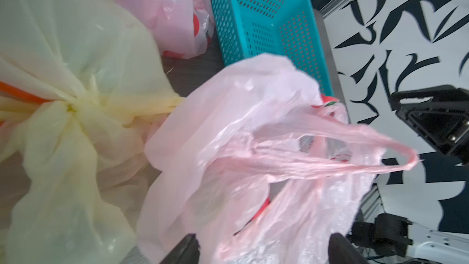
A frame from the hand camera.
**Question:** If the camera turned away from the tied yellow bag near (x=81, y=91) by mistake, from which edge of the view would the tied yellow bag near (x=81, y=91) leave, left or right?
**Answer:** left

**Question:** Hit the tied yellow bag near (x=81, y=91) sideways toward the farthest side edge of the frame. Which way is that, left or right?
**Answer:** right

